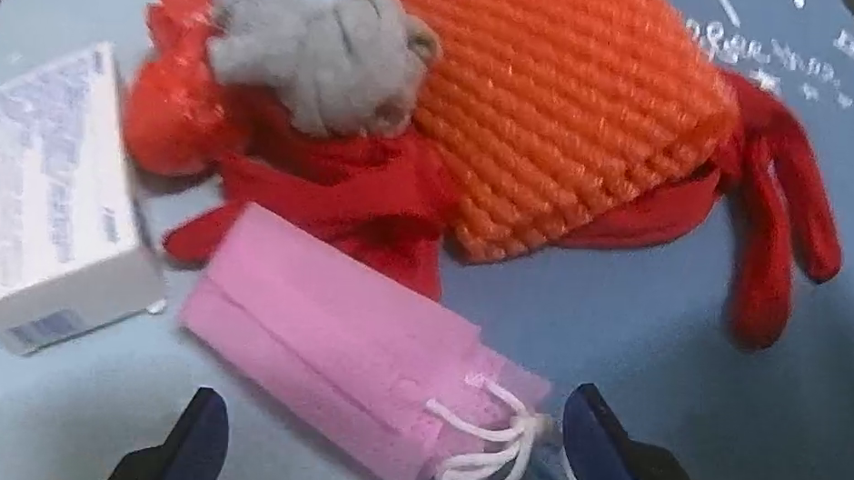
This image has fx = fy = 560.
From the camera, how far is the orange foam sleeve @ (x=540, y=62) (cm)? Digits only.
15.5

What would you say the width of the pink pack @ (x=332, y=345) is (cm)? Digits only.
4.2

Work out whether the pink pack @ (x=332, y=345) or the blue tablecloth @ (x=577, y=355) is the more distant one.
blue tablecloth

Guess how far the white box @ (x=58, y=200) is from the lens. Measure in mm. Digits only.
145

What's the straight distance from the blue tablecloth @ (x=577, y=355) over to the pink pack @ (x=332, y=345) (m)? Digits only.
0.071

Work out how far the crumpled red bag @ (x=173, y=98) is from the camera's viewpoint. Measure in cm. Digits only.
15.9

